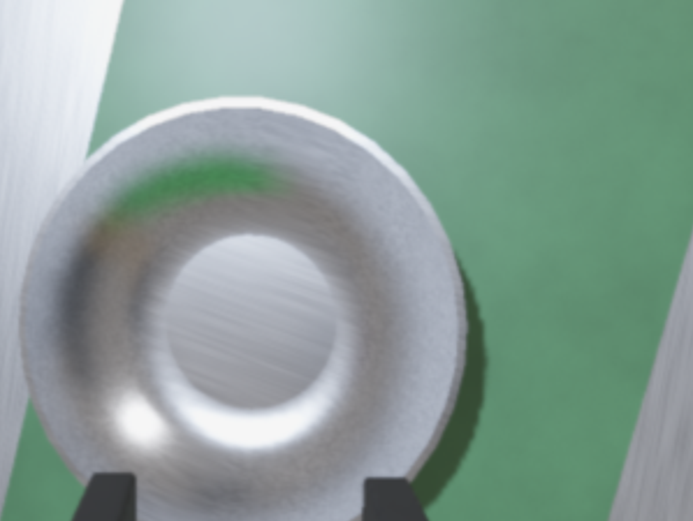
> What depth does the camera see the spot at pixel (411, 170) at? (Unit: centimetres) Tell me briefly.
The depth is 33.0 cm.
> The bowl seen at (242, 323) and the spot at pixel (622, 260): distance? (Unit: centimetres) Tell me briefly.
Close to 15.2 cm.
> What distance separates the spot at pixel (420, 262) from the camera? (Unit: centimetres) Tell me briefly.
Maybe 30.2 cm.
> Estimate how far from the lens the spot at pixel (622, 260) is. (Unit: centimetres) Tell me briefly.
32.3 cm, roughly.
> What's the spatial distance between the spot at pixel (552, 455) and the spot at pixel (682, 28)? (Unit: centimetres) Tell me briefly.
roughly 17.1 cm
